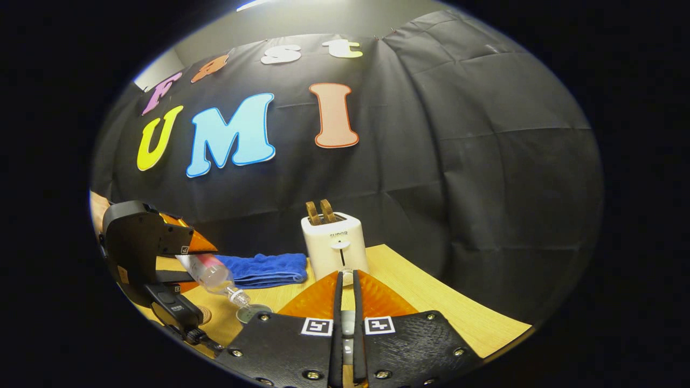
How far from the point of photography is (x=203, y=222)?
437 millimetres

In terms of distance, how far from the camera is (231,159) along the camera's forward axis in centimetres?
46.0

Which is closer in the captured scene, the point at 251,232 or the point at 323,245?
the point at 323,245

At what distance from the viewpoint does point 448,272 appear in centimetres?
45.4

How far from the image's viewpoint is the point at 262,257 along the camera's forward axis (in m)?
0.470

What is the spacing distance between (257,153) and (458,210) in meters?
0.650

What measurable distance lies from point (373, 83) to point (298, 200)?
25.79 inches

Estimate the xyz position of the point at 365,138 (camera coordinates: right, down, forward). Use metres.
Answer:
(0.072, -0.253, 0.596)

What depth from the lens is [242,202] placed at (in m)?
0.478

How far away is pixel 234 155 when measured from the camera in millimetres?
461

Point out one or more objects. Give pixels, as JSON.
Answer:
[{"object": "bottle", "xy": [213, 275]}, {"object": "pale teapot lid", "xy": [347, 325]}]

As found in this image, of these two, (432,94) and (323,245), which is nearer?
(323,245)

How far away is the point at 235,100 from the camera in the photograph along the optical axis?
459 mm

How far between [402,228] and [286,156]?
1.583 ft

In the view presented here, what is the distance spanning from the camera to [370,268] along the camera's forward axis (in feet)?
1.366

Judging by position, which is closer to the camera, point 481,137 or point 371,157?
point 481,137

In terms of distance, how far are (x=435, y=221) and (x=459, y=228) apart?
89 millimetres

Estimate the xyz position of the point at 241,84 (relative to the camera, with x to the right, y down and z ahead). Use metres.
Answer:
(-0.441, -0.551, 0.469)
